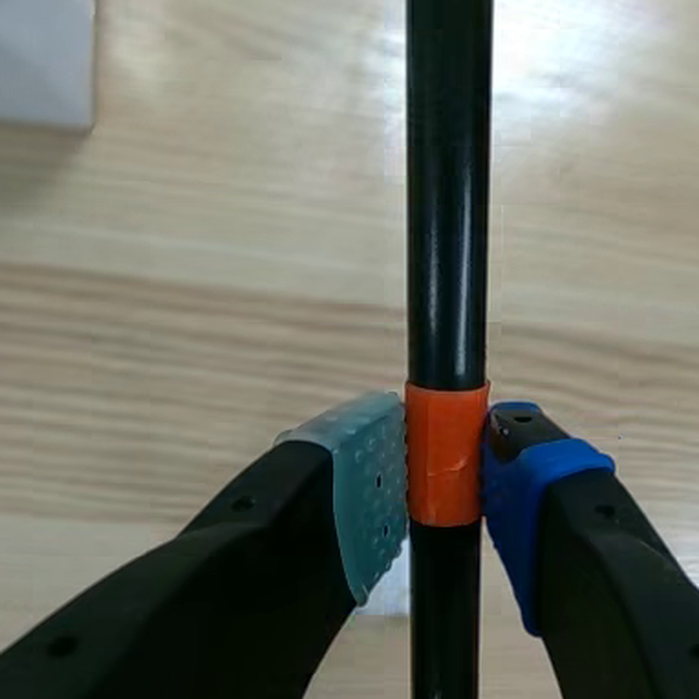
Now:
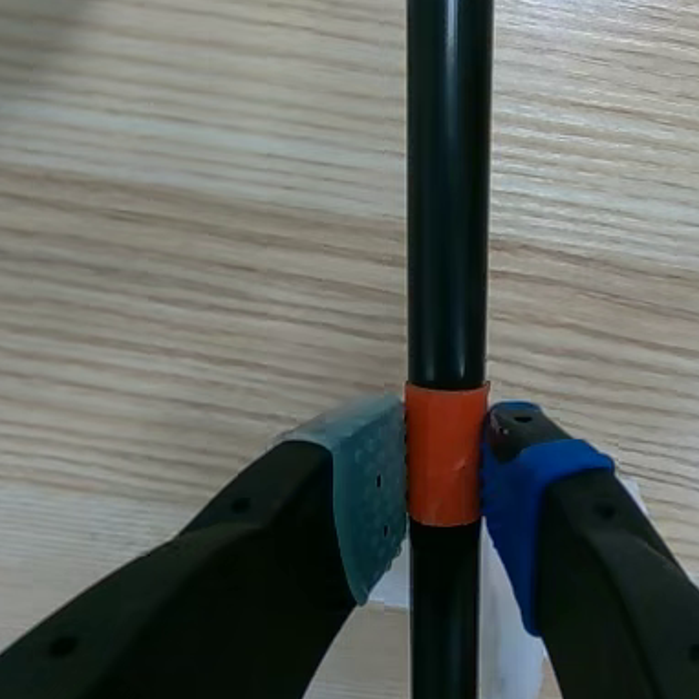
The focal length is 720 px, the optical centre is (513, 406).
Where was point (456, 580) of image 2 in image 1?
on the gripper
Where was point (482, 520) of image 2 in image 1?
on the gripper
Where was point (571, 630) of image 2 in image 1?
on the gripper
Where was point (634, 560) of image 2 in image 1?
on the gripper
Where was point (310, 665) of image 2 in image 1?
on the gripper
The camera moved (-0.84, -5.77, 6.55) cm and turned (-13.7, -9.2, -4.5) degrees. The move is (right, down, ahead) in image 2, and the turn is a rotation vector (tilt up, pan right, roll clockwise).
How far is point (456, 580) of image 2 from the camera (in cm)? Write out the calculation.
In image 1: it moves with the camera, so can't triangulate
Depth by eye ≈ 11.2 cm
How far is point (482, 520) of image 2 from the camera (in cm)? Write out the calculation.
In image 1: it moves with the camera, so can't triangulate
Depth by eye ≈ 11.4 cm
